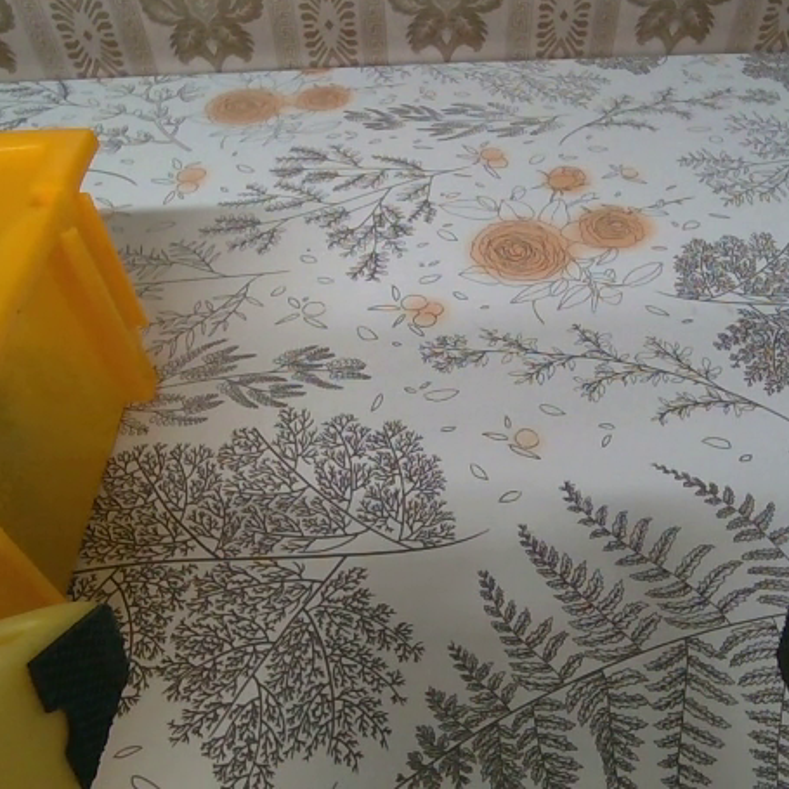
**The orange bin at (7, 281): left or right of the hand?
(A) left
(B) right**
(A)

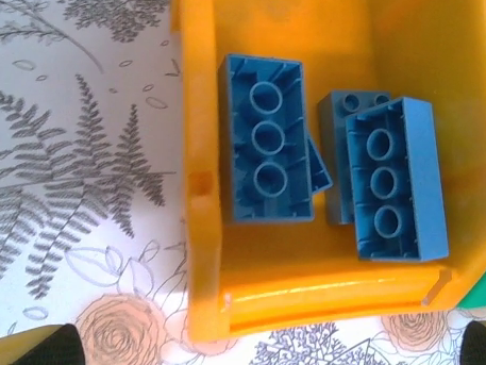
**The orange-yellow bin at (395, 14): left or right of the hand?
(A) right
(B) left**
(A)

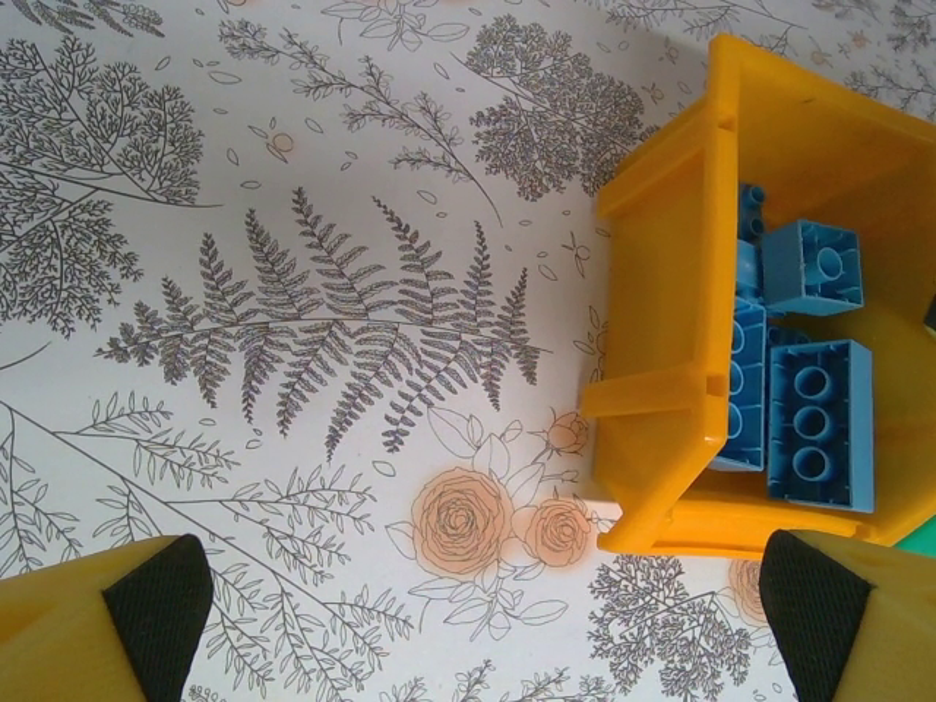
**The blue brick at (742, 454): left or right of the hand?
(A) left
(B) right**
(B)

